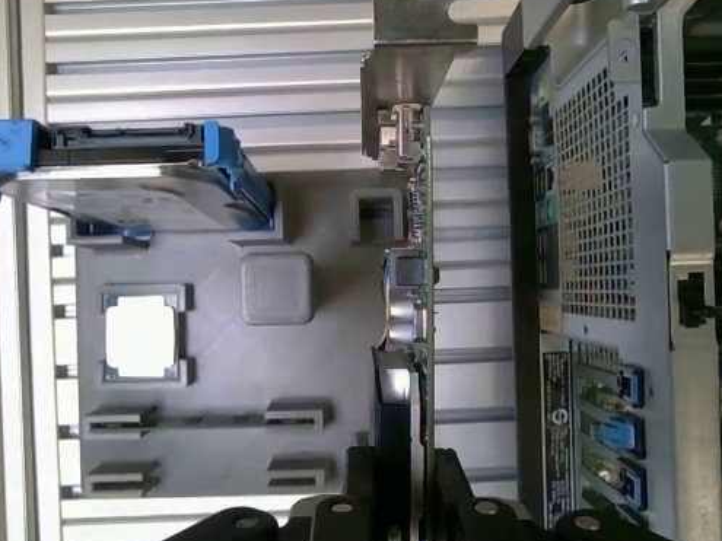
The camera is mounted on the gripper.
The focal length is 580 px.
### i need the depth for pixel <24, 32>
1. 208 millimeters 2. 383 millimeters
2.

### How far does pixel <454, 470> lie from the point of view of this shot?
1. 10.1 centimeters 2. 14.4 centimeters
2.

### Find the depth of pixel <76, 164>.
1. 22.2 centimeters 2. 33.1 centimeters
1.

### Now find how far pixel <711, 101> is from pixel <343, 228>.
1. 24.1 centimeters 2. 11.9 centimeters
1.

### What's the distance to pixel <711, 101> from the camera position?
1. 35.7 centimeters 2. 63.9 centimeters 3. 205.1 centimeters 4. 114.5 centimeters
1.

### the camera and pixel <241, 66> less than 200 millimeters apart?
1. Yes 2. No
2.

